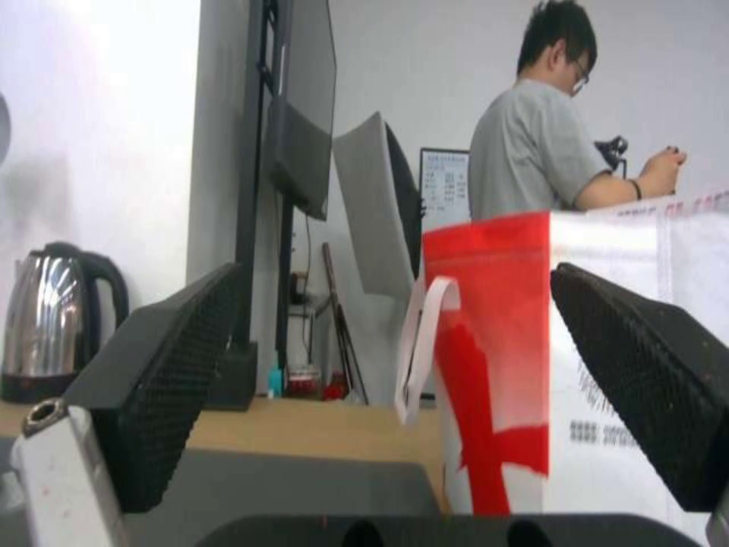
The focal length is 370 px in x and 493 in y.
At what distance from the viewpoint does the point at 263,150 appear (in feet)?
3.499

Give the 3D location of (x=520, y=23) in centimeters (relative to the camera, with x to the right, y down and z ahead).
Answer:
(123.0, -153.1, 292.7)

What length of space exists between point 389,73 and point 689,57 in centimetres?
229.7

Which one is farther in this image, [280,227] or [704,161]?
[704,161]

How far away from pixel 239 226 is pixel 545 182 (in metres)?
0.885

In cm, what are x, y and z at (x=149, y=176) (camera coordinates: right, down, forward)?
(-51.3, -17.7, 85.4)

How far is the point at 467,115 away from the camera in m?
2.983

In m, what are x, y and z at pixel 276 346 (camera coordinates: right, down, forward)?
(-0.376, 0.215, 1.519)

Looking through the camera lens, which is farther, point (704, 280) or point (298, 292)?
point (298, 292)

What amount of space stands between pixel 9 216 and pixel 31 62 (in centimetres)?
27.3

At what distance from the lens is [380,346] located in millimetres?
3171

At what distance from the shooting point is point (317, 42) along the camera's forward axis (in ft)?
3.669

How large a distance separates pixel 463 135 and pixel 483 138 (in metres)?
1.877

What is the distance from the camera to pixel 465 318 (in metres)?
0.348

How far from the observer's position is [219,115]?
39.04 inches

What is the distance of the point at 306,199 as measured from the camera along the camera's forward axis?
116.4cm

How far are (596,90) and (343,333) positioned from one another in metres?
2.427

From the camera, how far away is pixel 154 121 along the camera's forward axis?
0.849 m

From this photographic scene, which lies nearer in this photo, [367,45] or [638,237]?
[638,237]

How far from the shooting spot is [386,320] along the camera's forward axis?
3180mm

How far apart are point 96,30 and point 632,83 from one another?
3387 mm

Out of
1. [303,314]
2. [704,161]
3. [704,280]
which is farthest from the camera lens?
[704,161]

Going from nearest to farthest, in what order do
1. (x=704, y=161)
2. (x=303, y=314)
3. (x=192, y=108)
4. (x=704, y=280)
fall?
(x=704, y=280), (x=192, y=108), (x=303, y=314), (x=704, y=161)
